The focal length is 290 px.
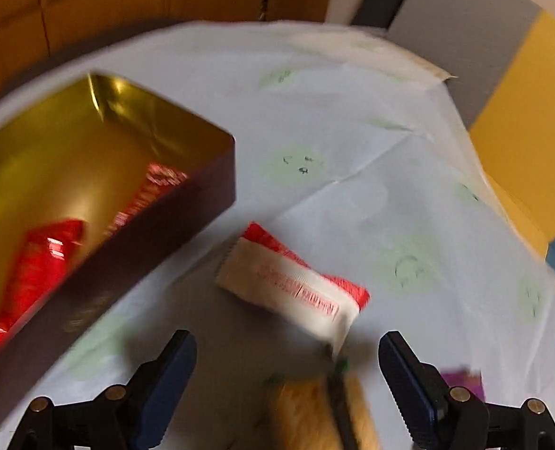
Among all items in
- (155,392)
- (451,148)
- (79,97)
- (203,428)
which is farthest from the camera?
(451,148)

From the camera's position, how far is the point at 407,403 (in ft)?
0.245

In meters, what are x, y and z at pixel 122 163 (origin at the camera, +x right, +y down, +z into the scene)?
(-0.145, -0.060, 0.240)

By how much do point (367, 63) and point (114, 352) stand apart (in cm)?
55.3

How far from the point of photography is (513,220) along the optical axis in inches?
21.96

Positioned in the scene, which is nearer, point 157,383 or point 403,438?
point 157,383

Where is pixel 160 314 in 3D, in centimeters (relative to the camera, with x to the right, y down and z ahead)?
(-7.2, 5.3, 16.1)

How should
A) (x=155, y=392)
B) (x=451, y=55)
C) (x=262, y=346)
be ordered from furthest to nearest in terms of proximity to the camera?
(x=451, y=55) > (x=262, y=346) > (x=155, y=392)

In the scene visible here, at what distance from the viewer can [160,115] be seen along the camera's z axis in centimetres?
22.7

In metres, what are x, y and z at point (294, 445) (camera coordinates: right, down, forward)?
(0.007, 0.101, 0.106)

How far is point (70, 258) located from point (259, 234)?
140mm

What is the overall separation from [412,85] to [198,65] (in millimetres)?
334

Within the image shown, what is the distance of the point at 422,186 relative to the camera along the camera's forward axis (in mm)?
254

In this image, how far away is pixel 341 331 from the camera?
166 mm

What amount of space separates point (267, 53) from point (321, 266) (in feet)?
1.167

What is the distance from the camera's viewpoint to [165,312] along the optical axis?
6.39 inches

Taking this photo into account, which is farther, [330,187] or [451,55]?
[451,55]

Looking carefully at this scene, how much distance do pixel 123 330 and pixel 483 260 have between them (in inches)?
11.47

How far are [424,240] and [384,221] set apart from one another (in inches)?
1.51

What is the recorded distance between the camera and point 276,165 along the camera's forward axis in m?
0.245

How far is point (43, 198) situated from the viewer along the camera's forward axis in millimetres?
212

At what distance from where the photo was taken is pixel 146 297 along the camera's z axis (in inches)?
6.55

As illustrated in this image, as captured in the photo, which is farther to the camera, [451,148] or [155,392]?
[451,148]
